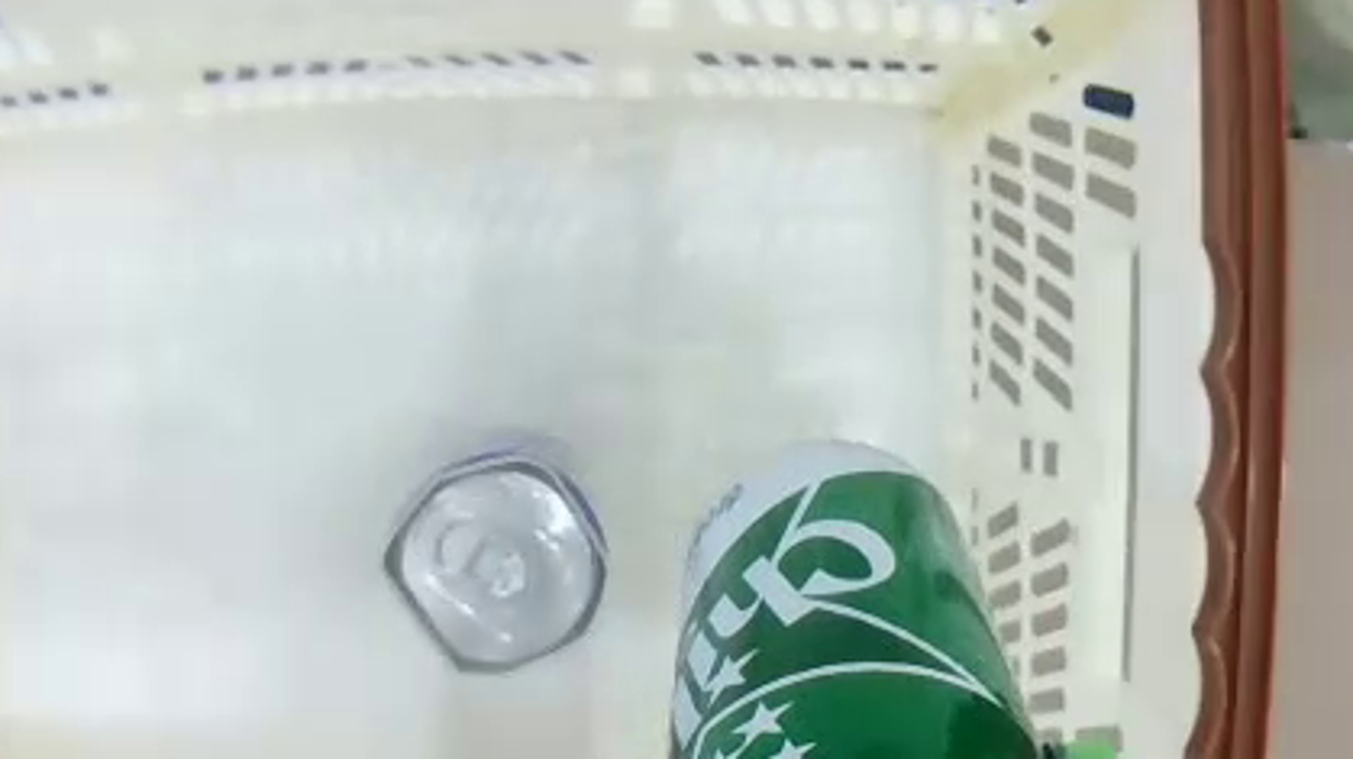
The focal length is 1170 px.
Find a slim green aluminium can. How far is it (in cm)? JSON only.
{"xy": [850, 731], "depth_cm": 13.3}
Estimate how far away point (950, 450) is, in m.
0.41
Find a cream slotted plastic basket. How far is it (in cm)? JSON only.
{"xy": [1235, 373], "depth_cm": 22.1}
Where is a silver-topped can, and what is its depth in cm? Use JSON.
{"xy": [492, 560], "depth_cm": 38.7}
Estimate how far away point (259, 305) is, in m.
0.36
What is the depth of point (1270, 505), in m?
0.23
